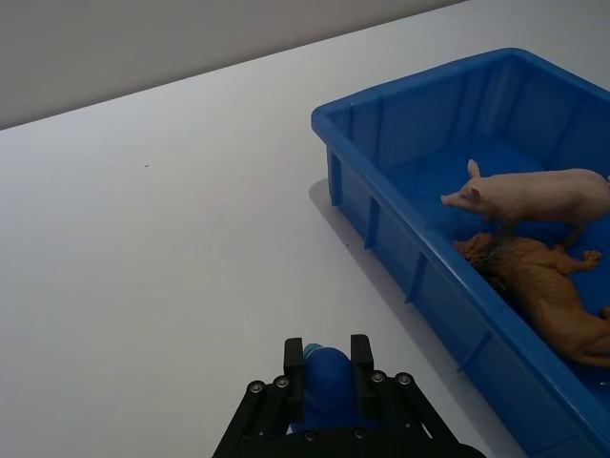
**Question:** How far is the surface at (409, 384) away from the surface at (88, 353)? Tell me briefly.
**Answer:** Estimated: 0.174 m.

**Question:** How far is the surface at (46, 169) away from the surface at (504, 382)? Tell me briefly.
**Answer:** Estimated: 0.354 m.

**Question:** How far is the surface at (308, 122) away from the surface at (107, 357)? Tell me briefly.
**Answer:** Estimated: 0.242 m.

